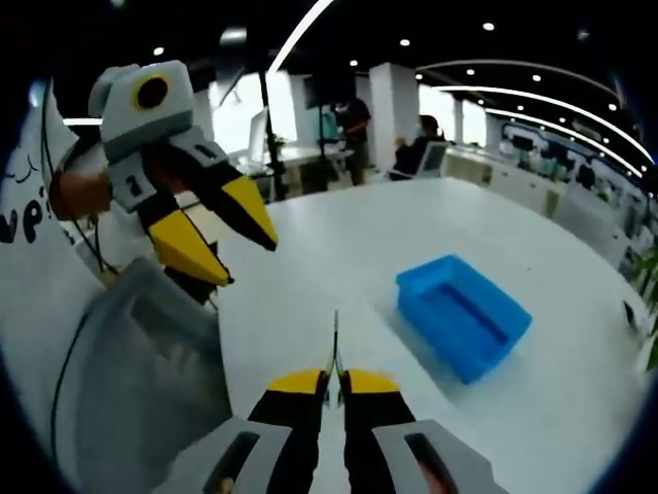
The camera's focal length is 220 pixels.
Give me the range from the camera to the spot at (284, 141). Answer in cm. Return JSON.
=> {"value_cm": 271.9}
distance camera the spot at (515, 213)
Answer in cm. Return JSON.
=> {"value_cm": 59.9}
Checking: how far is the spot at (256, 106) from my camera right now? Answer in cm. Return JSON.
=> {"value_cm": 316.4}
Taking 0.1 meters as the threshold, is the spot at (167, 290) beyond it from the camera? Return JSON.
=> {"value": true}
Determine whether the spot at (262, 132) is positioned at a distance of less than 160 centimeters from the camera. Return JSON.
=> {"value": true}
